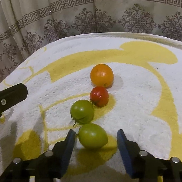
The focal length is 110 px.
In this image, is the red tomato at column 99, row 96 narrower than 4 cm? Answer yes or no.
yes
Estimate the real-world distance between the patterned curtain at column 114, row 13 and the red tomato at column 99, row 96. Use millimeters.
351 mm
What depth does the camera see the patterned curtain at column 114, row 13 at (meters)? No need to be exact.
0.29 m
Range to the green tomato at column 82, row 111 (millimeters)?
132 mm
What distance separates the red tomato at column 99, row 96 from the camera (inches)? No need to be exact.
6 in
